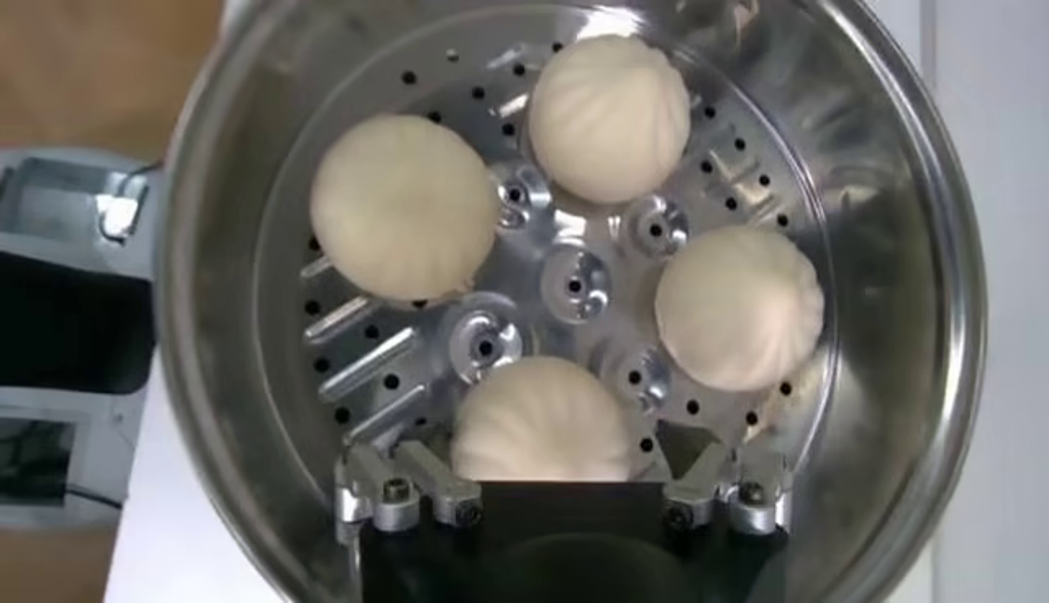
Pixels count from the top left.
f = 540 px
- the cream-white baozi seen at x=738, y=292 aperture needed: 69 millimeters
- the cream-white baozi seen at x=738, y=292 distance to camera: 219 millimeters
